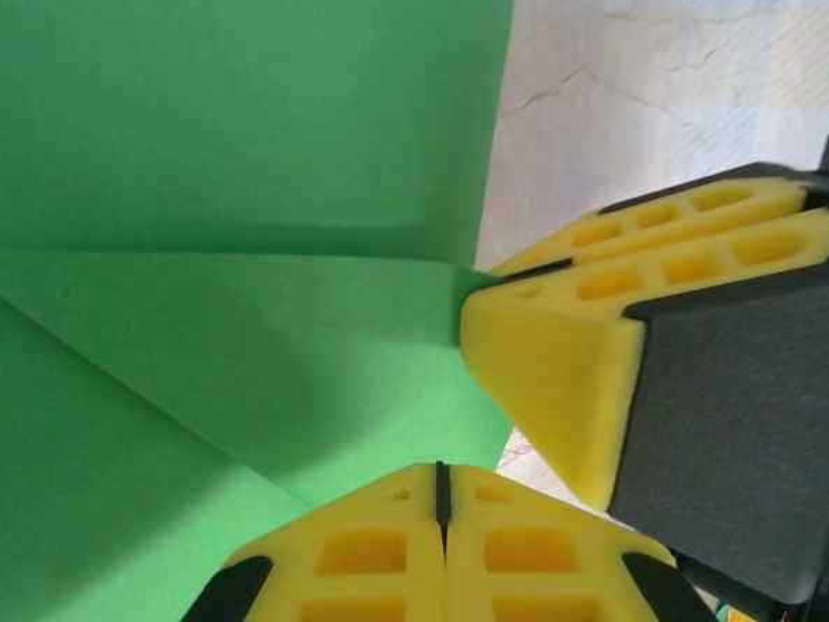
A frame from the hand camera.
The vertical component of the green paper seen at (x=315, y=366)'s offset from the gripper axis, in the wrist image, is 16 millimeters up.
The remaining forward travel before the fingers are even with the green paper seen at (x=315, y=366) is 15 millimeters.
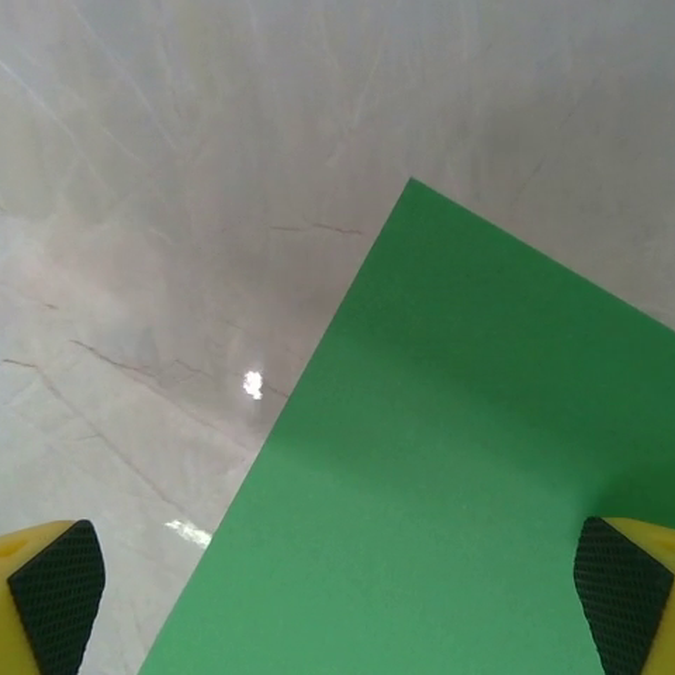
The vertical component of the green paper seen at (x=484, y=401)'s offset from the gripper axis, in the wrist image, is 20 millimeters up.
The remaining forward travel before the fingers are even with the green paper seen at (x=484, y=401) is 14 millimeters.
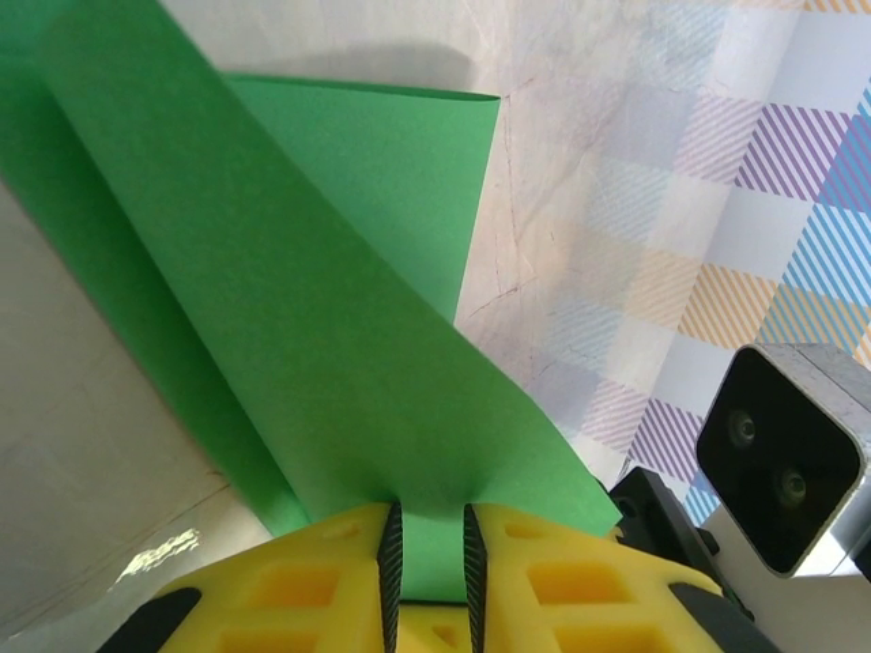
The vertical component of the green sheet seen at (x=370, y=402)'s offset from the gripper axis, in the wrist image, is 29 millimeters up.
